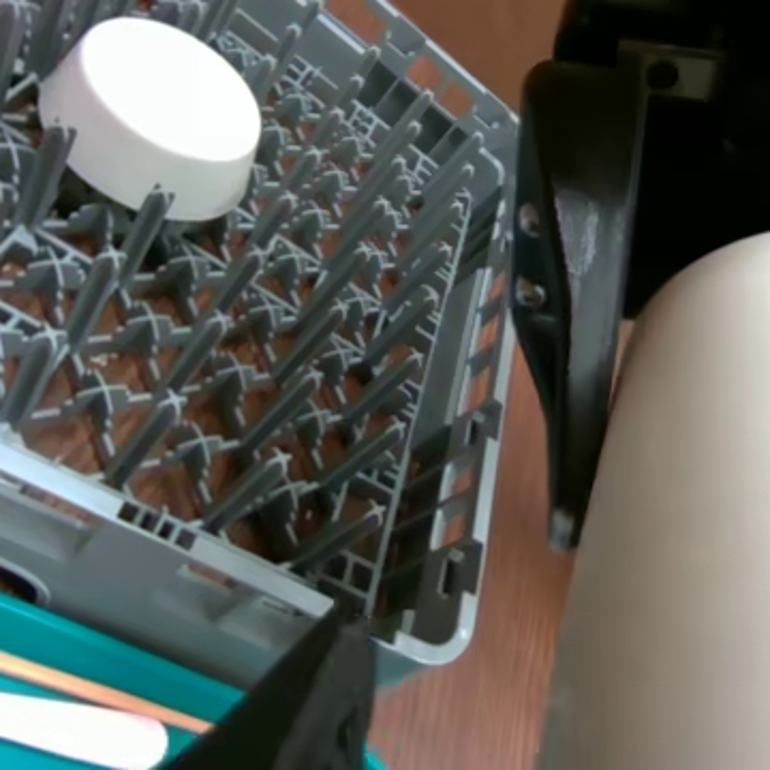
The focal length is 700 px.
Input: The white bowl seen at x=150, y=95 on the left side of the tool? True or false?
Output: true
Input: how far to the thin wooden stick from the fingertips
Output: 11.0in
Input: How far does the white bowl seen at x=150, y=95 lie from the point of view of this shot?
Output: 14.4in
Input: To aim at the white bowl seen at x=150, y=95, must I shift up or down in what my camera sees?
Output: up
